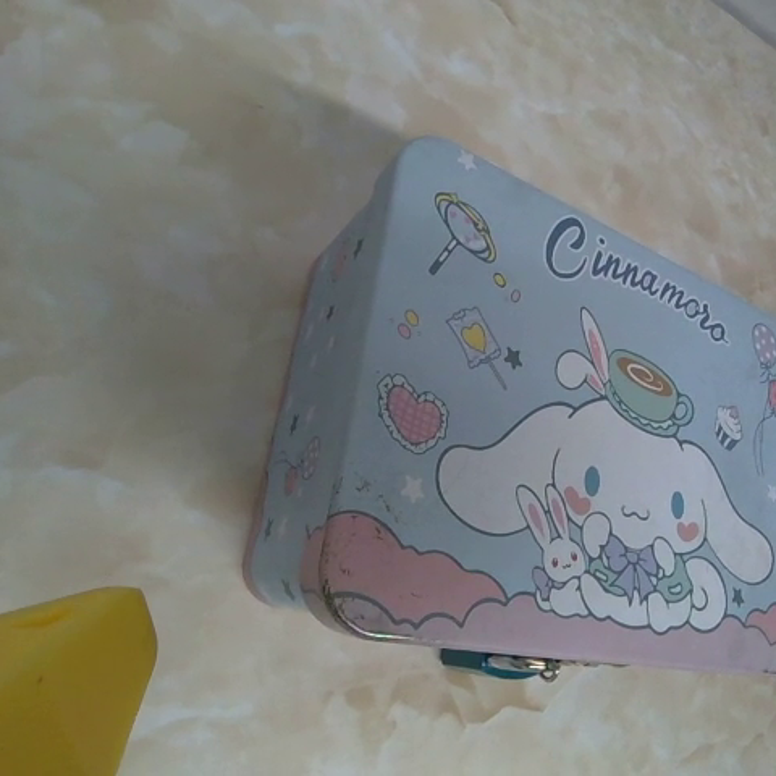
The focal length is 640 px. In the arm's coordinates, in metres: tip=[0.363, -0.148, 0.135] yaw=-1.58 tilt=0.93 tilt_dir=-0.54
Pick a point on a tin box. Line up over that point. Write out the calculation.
Tin box: pixel (573, 324)
Going straight down, the gripper lands at: (344, 616)
Offset right in the image: about 0.063 m
Offset up in the image: about 0.080 m
Image right, in the arm's axes = (cos(yaw), sin(yaw)) = (cos(-1.58), sin(-1.58)) = (-0.009, -1.000)
Image up, in the arm's axes = (-sin(yaw), cos(yaw)) = (1.000, -0.009)
Move = offset right * image right + offset up * image up = 0.063 * (-0.009, -1.000) + 0.080 * (1.000, -0.009) = (0.079, -0.064) m
Target = tip + move = (0.363, -0.148) + (0.079, -0.064) = (0.442, -0.212) m
Distance to move = sqrt(0.079^2 + (-0.064)^2) = 0.102 m
Lined up before the move (within 0.02 m)? 0.102 >= 0.02, so no
